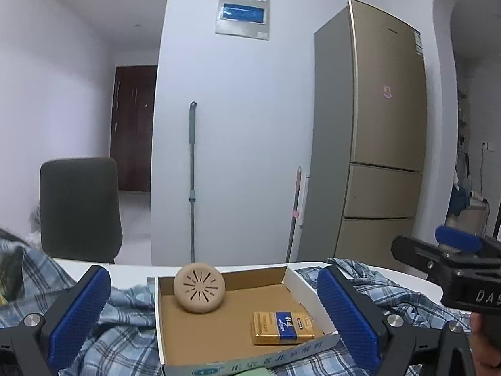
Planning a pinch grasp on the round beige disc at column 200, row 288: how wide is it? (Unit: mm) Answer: 81mm
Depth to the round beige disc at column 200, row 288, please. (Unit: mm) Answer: 372mm
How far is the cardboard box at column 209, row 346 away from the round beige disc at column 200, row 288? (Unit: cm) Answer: 10.1cm
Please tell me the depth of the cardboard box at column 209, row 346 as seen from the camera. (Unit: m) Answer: 0.289m
